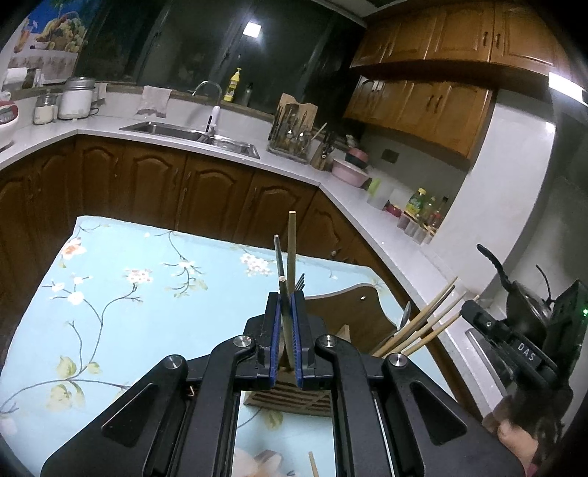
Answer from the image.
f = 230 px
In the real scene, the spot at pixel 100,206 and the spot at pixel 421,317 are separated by 146.0 cm, point to point.
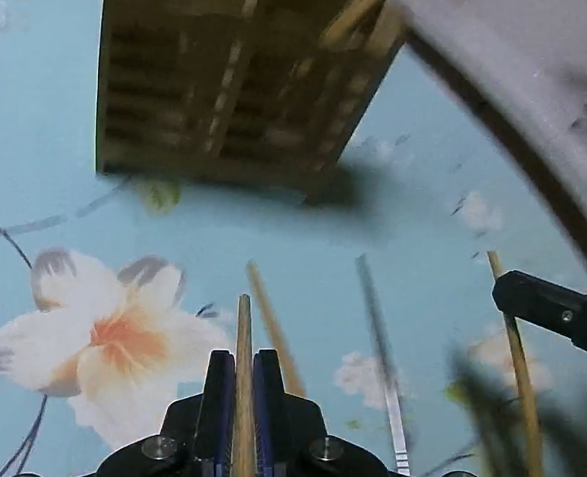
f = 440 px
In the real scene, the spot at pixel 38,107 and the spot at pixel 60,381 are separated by 19.7 cm, point to point.
